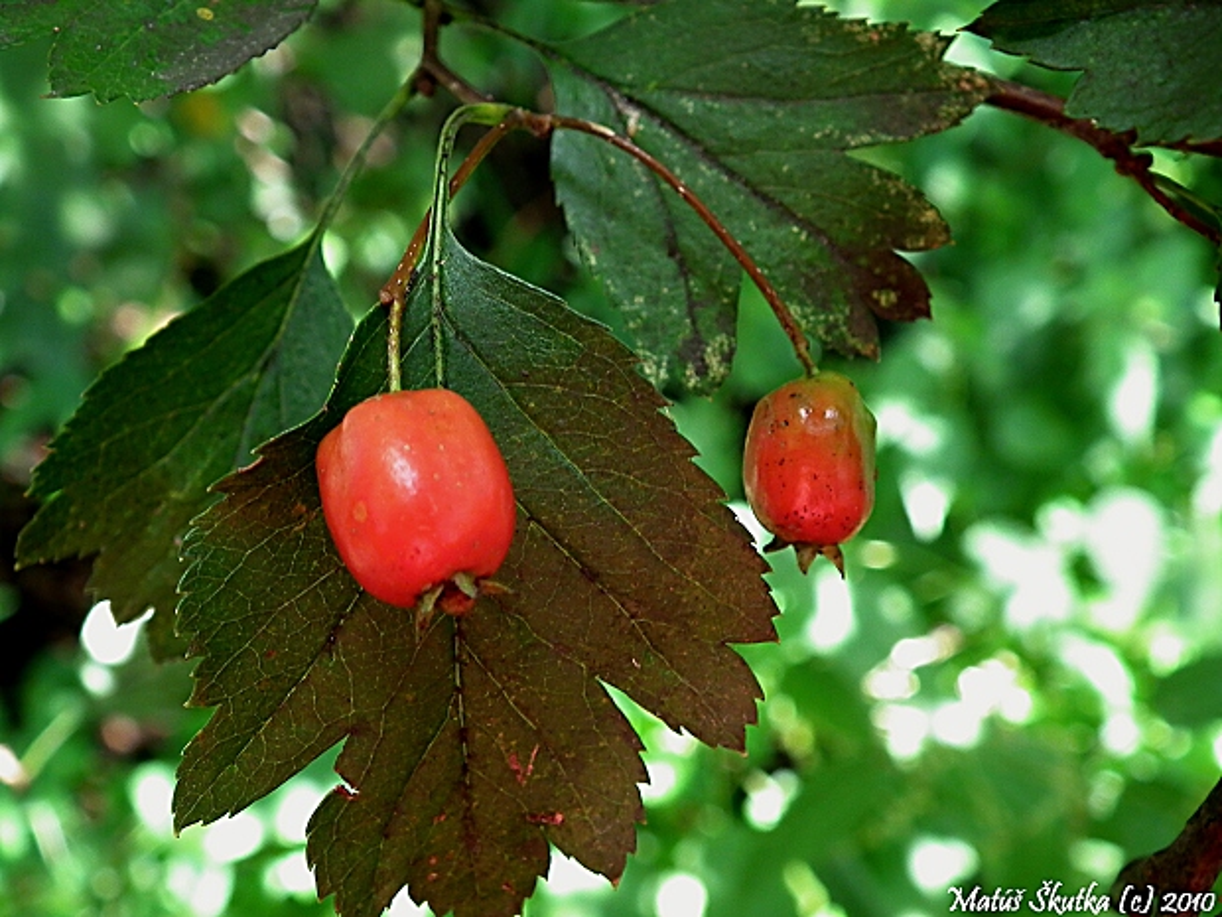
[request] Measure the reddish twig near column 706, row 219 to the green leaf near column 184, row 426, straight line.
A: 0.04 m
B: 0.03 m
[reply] A
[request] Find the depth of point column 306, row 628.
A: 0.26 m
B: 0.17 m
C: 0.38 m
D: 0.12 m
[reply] D
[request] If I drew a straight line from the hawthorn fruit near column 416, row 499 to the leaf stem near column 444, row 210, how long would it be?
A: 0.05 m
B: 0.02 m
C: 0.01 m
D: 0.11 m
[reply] B
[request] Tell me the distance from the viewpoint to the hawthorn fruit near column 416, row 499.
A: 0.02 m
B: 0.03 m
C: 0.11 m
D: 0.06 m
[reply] C
